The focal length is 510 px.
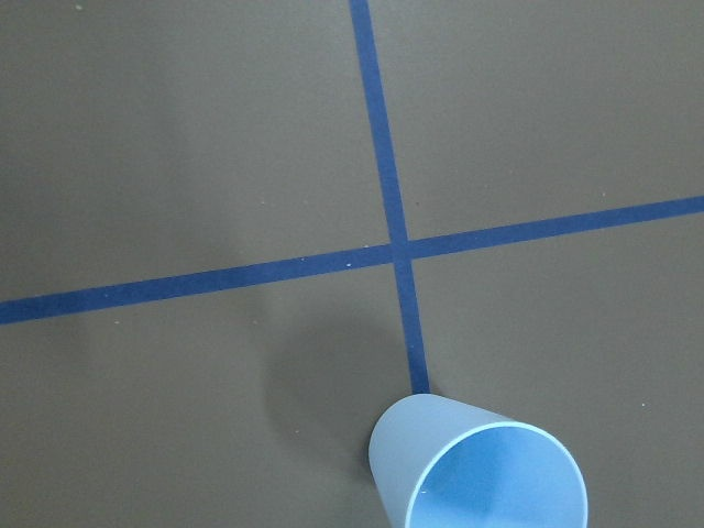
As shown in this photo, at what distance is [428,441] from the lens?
19.6cm

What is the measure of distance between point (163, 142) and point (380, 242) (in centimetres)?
11.4

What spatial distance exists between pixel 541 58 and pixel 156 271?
0.764ft

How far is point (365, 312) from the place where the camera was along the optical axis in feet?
0.86

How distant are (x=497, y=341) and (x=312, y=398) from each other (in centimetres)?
10.6

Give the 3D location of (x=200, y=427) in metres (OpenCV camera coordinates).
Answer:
(-0.072, 0.077, 0.243)

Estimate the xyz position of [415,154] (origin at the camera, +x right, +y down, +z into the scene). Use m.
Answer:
(0.033, -0.058, 0.266)

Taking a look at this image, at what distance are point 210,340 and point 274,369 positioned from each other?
0.03 m

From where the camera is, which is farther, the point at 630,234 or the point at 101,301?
the point at 630,234

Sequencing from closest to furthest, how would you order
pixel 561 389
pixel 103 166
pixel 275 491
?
pixel 103 166
pixel 275 491
pixel 561 389

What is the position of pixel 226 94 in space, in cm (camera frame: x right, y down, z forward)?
(-6.0, -8.2, 24.2)

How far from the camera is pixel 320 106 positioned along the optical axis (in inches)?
9.97

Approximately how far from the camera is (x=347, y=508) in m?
0.26

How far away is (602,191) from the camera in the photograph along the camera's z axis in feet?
0.97

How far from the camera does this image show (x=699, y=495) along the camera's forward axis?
31.8cm

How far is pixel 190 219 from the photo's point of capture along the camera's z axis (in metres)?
0.24

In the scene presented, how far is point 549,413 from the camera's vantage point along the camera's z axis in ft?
0.95

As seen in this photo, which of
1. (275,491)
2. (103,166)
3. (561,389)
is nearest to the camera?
(103,166)

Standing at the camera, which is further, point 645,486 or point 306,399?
point 645,486

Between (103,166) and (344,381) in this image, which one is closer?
(103,166)

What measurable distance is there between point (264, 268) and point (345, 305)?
4.5 cm

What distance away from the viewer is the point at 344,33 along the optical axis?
255 mm

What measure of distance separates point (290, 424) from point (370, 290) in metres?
0.08
